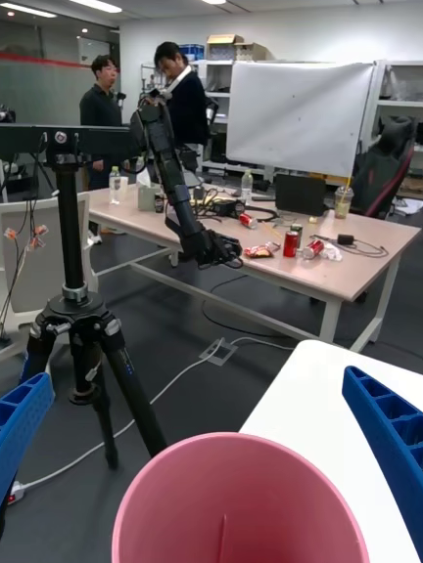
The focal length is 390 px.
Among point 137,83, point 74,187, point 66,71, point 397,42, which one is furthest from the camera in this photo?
point 137,83

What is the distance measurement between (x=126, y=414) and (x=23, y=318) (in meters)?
0.625

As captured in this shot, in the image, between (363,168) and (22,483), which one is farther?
(363,168)

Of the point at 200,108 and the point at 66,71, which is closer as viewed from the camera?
the point at 200,108

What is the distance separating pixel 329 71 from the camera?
533.2 cm

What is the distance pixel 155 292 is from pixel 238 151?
4.394m

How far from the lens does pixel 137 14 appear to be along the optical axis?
22.053 feet

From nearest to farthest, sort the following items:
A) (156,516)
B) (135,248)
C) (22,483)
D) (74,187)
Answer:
1. (156,516)
2. (74,187)
3. (22,483)
4. (135,248)

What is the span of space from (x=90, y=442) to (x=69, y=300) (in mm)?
1102

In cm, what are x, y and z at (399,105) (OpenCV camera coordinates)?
(275.1, -259.7, 561.1)

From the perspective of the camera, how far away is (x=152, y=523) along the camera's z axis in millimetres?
302

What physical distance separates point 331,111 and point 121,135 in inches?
225.44

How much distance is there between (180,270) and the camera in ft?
10.623

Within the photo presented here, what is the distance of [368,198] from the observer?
2.677 m

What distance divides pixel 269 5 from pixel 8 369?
258.41 inches

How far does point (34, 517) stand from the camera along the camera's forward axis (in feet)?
4.185

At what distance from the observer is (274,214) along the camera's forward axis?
2151mm

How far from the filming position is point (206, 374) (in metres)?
2.004

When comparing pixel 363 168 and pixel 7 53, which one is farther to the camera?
pixel 7 53

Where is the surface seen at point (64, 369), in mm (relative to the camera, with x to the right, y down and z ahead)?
(-764, 459, 1979)

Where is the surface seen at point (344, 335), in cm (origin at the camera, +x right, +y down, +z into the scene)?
(84.7, 34.6, 248.3)

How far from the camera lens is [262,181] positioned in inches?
254.07
